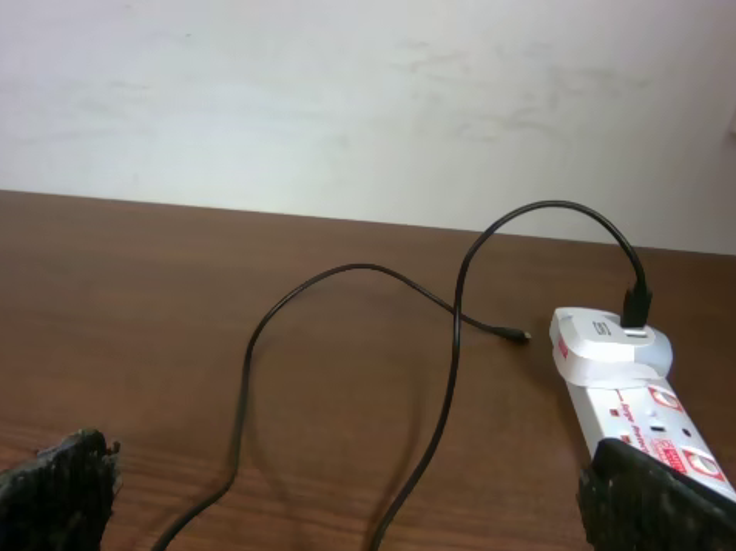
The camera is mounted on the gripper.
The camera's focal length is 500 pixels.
What is the current distance between the fingertips and the socket strip located at <638, 415> in centimeters? Number only.
Answer: 28.7
If the gripper were to line up with the white adapter located at <613, 361>, would it shift left or right?
Answer: right
How far does the hand have to reach forward to get level with the white adapter located at <613, 361> in centimeters? Number only.
Answer: 20.6
